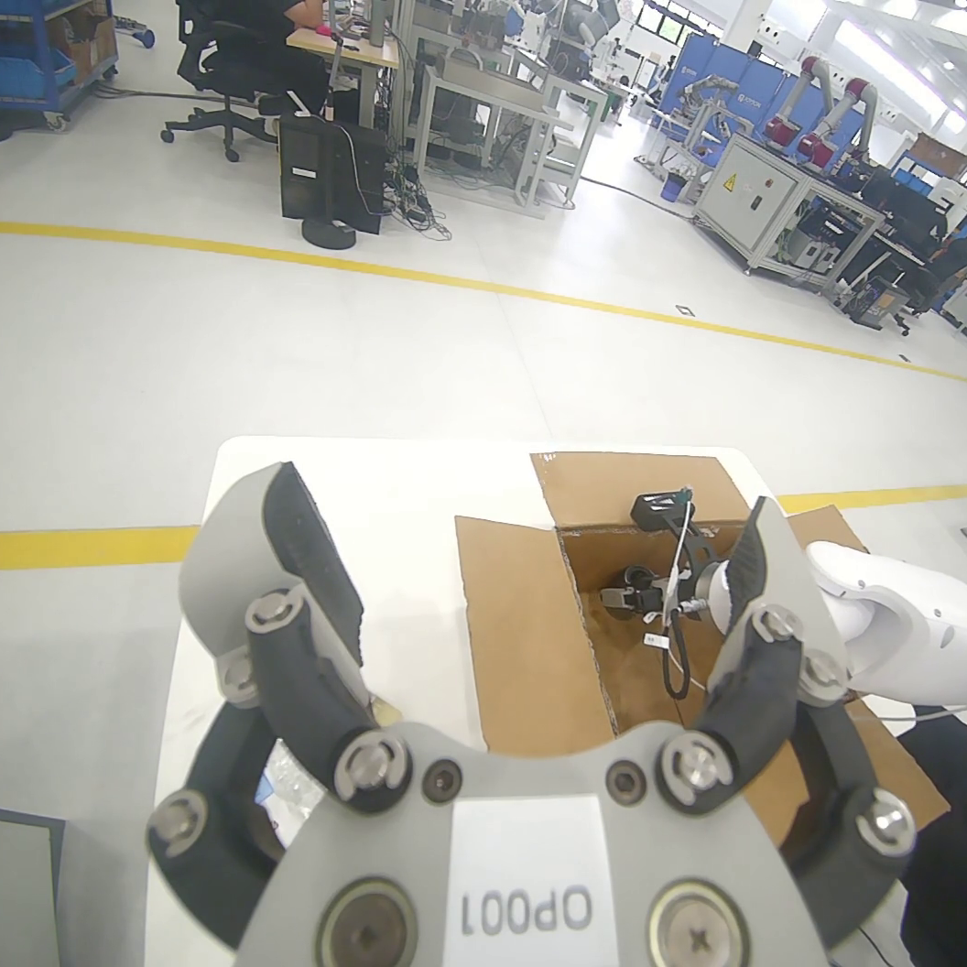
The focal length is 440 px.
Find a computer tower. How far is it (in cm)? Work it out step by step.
Pixel: (331, 162)
Endpoints: (281, 168), (384, 180)
Size in pixels = √((384 − 281)² + (180 − 168)²) = 104 px
Real size ≈ 47.3 cm
Depth = focal length × real size ÷ size in pixels = 440 × 47.3 ÷ 104 = 200.1 cm
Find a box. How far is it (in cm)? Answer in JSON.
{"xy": [568, 676], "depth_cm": 36.2}
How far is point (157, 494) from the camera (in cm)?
110.7
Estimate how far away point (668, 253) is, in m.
3.72
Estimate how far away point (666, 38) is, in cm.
571.1
